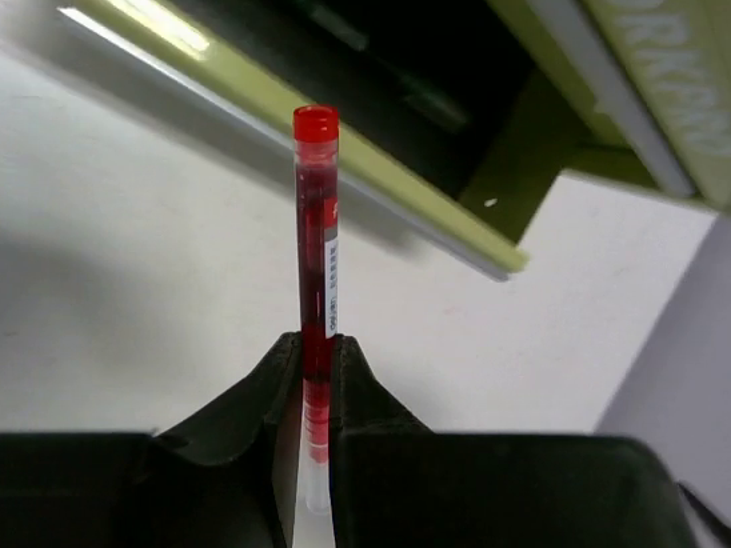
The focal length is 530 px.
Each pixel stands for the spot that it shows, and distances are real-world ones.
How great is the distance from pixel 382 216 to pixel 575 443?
0.963ft

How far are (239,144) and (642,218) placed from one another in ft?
1.444

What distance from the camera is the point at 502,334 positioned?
458 millimetres

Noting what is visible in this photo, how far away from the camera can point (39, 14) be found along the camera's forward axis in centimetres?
18.7

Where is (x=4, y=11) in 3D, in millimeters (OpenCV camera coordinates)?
(-128, -94, 180)

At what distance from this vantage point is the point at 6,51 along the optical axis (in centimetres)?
18.4

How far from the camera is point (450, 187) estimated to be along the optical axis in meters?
0.323

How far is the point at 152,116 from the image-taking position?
0.731 ft

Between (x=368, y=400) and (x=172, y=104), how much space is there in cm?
18.5

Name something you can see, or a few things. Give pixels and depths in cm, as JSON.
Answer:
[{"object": "red pen", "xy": [318, 256], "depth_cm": 12.3}]

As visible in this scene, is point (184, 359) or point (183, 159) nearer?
point (183, 159)

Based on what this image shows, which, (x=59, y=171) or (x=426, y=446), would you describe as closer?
(x=426, y=446)

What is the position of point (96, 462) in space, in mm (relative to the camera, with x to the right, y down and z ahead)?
(-17, 12, 32)

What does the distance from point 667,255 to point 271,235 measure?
1.680ft

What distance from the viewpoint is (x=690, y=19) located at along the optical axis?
134 millimetres

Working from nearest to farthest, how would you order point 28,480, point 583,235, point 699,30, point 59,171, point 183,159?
point 28,480, point 699,30, point 59,171, point 183,159, point 583,235

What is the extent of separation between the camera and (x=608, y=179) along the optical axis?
0.921ft

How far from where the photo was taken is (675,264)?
2.074 feet
